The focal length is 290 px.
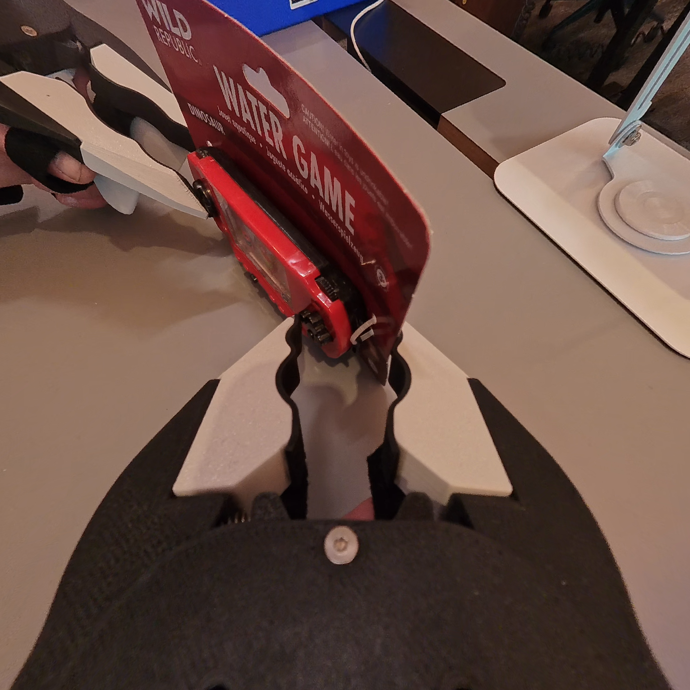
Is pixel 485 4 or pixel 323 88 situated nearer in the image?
pixel 323 88

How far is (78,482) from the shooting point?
0.182 metres

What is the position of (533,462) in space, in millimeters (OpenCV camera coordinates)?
(44, 27, 68)

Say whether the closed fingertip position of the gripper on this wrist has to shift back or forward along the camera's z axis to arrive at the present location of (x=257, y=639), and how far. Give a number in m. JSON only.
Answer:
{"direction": "back", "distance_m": 0.113}

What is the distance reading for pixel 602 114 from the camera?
0.986 ft

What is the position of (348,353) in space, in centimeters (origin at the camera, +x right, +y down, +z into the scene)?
(0.3, 0.6, 21.0)

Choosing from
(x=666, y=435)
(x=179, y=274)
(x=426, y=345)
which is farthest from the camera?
(x=179, y=274)

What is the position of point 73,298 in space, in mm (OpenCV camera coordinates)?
(-219, -37, 233)

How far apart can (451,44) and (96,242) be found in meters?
0.459

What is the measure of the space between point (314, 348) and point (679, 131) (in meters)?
2.300

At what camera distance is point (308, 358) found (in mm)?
209

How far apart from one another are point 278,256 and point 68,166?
144 mm

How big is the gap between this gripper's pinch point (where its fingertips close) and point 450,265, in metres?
0.129

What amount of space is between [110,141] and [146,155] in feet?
0.056

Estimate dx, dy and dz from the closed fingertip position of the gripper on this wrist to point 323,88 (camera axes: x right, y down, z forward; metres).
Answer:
(-0.025, -0.278, 0.178)

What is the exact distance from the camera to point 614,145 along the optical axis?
0.259 m

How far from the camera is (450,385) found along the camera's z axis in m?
0.089

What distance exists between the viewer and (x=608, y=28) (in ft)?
5.610

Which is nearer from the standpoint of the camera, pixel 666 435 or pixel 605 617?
pixel 605 617

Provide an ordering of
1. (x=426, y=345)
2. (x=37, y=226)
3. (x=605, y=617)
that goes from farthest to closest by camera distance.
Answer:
(x=37, y=226) > (x=426, y=345) > (x=605, y=617)

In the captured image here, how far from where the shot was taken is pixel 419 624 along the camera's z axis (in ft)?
0.135

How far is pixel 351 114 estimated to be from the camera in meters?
0.311

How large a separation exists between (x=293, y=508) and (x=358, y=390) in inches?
3.23

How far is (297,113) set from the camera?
97 mm

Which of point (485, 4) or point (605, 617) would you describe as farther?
point (485, 4)

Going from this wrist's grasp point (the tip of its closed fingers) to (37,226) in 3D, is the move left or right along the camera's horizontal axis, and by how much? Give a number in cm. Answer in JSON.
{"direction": "left", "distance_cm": 28.0}

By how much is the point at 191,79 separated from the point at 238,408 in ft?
0.550
